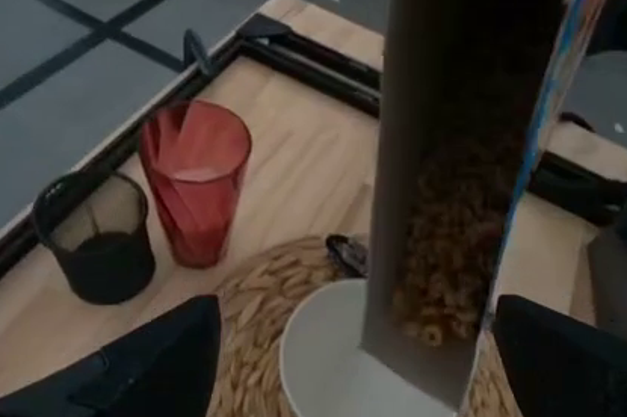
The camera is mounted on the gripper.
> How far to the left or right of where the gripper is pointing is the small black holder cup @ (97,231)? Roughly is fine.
24 centimetres to the left
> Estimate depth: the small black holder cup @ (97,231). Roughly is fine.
49 centimetres
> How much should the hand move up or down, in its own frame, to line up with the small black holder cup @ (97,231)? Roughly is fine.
11 centimetres down
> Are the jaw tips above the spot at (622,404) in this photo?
yes
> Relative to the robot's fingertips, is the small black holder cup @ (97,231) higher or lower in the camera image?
higher
